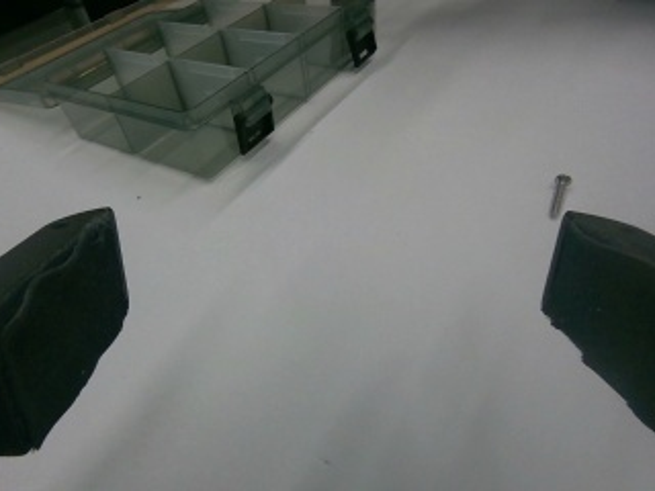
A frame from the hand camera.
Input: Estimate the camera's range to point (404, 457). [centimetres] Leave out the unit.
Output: 13.0
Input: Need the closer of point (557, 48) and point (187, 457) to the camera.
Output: point (187, 457)
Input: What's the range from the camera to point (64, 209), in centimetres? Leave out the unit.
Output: 23.5
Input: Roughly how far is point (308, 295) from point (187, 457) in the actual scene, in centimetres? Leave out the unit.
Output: 7.1
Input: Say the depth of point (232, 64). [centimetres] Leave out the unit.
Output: 29.7
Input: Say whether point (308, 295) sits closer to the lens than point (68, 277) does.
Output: no
